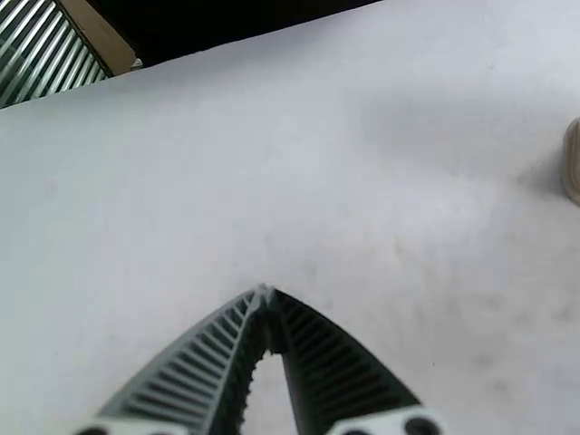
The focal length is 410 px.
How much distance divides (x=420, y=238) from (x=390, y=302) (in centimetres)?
4.1

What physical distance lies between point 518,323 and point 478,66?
203 mm

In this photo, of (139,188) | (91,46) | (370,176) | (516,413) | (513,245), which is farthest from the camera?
(91,46)

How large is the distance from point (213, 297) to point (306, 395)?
0.152 m

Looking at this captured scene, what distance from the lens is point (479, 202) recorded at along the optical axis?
0.228 metres

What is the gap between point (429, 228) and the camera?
0.226 metres

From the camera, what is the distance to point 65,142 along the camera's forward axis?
1.289ft

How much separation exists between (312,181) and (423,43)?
0.169m

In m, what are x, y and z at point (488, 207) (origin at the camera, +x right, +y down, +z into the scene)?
(0.108, -0.006, 0.224)

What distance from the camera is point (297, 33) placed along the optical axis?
0.414 meters

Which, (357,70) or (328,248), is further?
(357,70)

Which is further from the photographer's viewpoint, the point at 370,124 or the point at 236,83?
the point at 236,83

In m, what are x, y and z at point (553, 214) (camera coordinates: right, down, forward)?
(0.135, -0.002, 0.212)

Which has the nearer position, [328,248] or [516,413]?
[516,413]

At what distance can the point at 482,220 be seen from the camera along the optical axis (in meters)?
0.221

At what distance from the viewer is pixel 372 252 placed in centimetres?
22.6

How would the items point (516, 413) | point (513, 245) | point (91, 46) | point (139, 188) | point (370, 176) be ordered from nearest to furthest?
1. point (516, 413)
2. point (513, 245)
3. point (370, 176)
4. point (139, 188)
5. point (91, 46)

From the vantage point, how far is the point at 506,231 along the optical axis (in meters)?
0.213

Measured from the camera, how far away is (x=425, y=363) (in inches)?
7.23

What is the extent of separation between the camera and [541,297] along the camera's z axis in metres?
0.188

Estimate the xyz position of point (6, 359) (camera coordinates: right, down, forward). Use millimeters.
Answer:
(-172, 85, 247)

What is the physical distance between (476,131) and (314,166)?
105 millimetres

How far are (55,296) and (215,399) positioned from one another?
8.96 inches
